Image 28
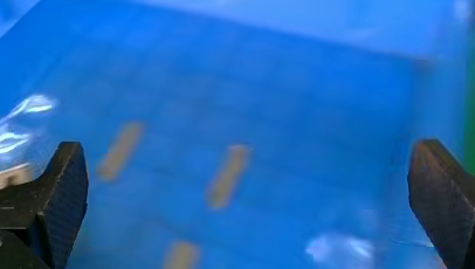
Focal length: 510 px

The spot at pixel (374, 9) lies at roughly 32.3 centimeters from the camera.
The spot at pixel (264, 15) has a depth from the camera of 35.4 centimeters.
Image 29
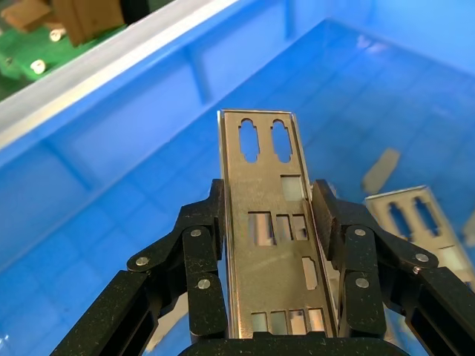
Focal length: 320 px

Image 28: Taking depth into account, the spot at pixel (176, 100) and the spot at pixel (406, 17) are 15.2 centimeters apart.
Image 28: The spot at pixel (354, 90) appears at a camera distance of 31.9 centimeters.
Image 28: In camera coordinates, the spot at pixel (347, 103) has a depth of 31.3 centimeters.
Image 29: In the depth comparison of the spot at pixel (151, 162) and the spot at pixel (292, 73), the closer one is the spot at pixel (151, 162).
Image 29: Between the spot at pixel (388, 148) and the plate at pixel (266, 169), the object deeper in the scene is the spot at pixel (388, 148).
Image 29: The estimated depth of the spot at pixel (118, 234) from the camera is 22.6 centimeters.
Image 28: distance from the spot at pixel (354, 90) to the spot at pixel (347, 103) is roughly 1.2 centimeters
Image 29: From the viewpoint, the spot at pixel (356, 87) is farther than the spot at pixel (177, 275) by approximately 16.9 centimeters.
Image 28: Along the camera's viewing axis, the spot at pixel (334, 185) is 27.6 centimeters out.
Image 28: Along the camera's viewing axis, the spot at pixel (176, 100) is 31.7 centimeters out.
